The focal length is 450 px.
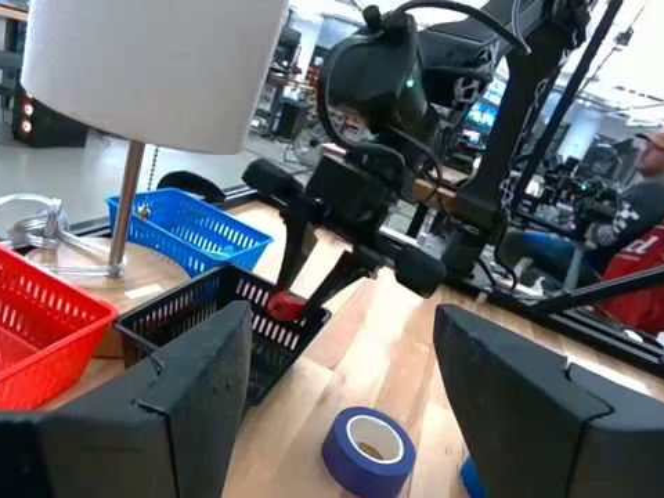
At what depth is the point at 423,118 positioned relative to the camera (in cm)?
37.1

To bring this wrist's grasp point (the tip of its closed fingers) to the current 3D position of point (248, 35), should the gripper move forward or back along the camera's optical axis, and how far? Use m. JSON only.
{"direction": "forward", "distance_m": 0.172}

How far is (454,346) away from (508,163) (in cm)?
62.3

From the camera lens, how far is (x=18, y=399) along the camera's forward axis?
0.237m

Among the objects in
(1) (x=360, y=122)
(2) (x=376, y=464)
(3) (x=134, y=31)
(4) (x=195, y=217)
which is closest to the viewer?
(3) (x=134, y=31)

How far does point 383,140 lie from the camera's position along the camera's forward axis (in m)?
0.349

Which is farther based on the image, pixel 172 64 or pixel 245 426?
pixel 245 426

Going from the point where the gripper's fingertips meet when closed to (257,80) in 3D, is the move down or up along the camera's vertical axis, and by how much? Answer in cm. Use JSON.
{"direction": "up", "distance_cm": 13.8}

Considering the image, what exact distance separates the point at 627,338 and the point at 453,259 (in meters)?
0.344

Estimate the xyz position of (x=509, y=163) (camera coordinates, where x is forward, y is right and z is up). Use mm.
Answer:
(658, 254, 122)

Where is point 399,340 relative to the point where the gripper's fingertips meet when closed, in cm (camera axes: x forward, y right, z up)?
(42.4, 7.5, -8.9)

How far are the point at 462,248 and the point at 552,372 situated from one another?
702 millimetres

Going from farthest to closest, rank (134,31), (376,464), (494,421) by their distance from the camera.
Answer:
(376,464), (134,31), (494,421)

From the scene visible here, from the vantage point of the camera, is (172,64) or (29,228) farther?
(29,228)

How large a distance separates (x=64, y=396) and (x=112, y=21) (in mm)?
236

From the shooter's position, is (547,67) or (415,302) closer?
(547,67)

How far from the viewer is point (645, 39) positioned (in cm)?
370.3

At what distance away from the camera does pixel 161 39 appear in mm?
254

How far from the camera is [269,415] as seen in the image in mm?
343

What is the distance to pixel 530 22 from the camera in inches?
19.53

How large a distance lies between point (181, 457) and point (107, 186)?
3.331 metres

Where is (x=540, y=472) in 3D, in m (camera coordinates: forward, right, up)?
(0.069, 0.031, -0.034)

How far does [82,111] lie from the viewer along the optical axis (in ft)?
0.849

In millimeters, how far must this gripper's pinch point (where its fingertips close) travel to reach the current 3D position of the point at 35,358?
207

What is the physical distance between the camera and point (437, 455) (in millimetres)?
377

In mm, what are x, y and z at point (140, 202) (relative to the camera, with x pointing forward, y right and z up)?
(492, -216, 52)

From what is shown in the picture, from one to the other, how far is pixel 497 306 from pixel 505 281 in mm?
71
